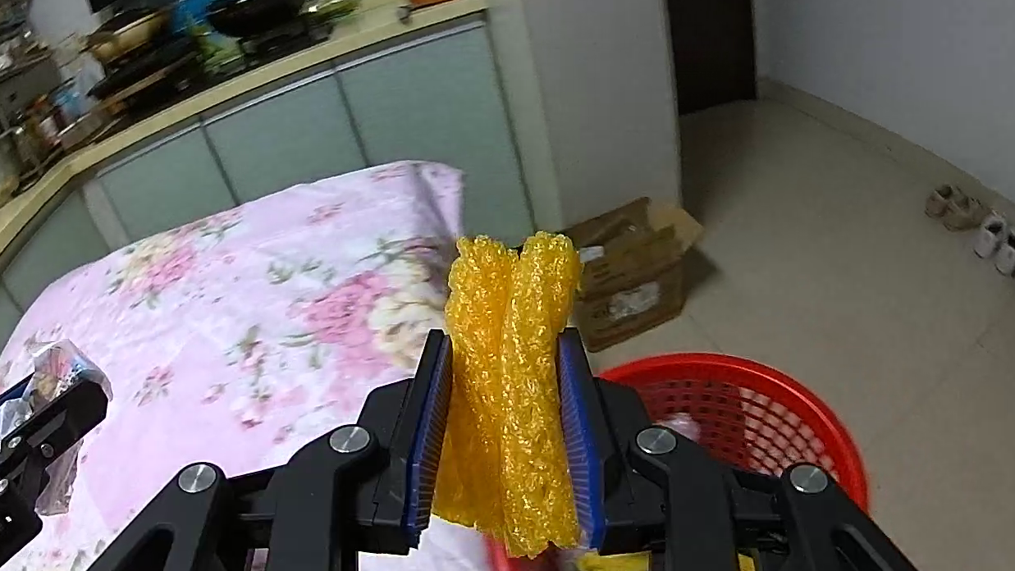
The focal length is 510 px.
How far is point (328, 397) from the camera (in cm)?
30.4
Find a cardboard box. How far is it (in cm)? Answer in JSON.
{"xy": [633, 249], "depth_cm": 104.7}
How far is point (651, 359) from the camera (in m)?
0.30
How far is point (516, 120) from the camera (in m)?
1.23
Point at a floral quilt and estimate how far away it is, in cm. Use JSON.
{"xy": [245, 331], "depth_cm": 38.0}
